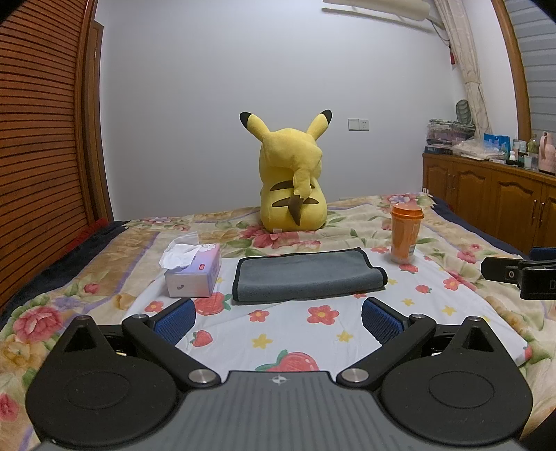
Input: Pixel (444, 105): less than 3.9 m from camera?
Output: yes
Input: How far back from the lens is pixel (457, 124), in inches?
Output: 57.4 in
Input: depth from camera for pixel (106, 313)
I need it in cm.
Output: 43.5 cm
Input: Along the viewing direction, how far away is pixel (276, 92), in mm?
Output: 1624 mm
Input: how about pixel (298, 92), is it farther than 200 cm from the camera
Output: no
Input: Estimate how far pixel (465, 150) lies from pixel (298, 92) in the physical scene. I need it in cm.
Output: 124.8 cm
